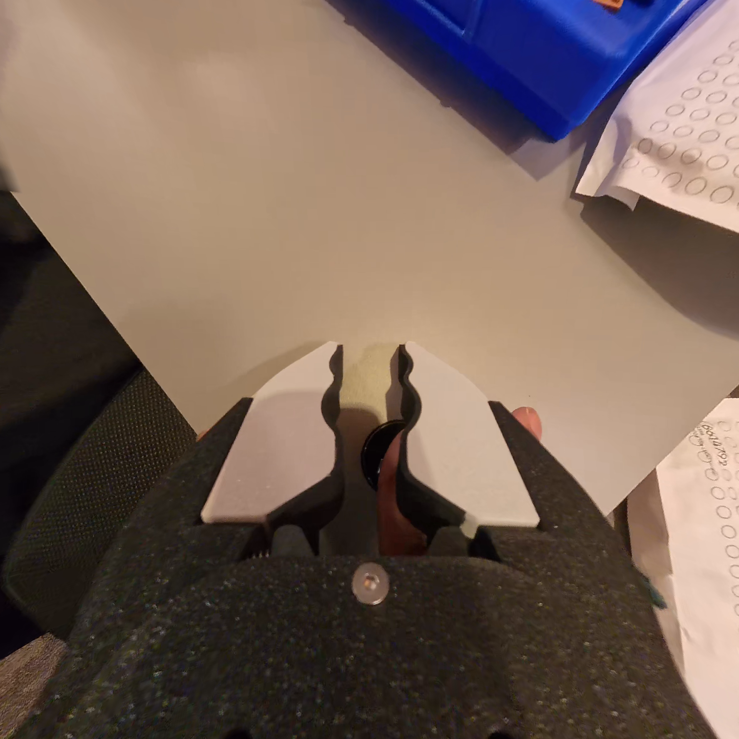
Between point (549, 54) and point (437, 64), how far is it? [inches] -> Approximately 2.9 in.
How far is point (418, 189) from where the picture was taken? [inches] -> The camera is 6.3 in from point (418, 189).
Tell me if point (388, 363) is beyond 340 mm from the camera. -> No.
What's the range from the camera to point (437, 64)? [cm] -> Maybe 17.1 cm.
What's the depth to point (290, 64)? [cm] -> Looks like 17.3 cm.
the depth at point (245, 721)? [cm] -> Estimated at 3.7 cm.
